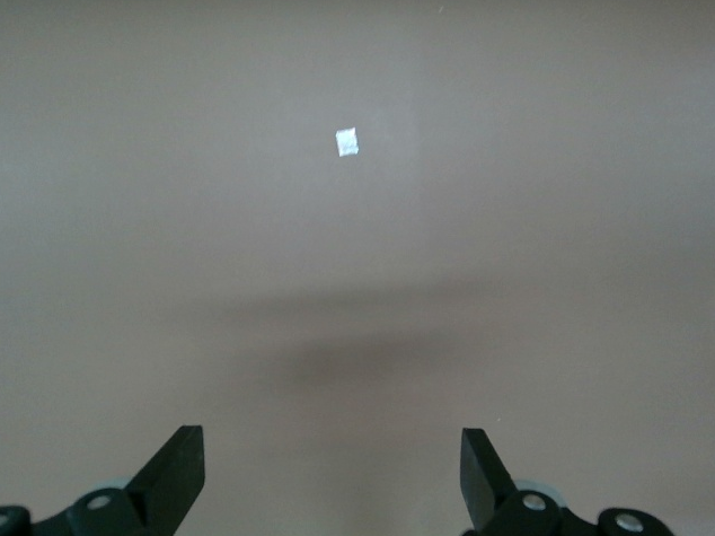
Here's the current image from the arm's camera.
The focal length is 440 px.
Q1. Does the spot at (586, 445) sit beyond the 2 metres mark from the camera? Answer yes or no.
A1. No.

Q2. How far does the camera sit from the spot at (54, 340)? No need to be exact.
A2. Close to 0.60 metres.

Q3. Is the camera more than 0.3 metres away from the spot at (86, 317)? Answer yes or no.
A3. Yes.

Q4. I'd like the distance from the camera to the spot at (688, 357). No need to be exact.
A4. It's 0.61 metres away.

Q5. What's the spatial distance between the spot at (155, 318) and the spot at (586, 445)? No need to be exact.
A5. Estimated: 0.64 metres.

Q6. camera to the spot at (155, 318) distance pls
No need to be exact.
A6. The camera is 0.59 metres from the spot at (155, 318).

